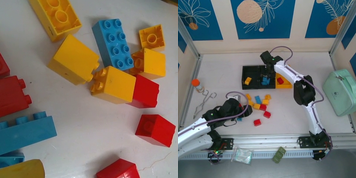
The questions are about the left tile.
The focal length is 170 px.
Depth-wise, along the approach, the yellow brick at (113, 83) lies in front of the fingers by 11.1cm.
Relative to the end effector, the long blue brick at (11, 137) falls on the left.
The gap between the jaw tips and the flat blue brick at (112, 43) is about 15.6cm.
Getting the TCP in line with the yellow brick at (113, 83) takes 0.1cm to the right and 1.0cm up.
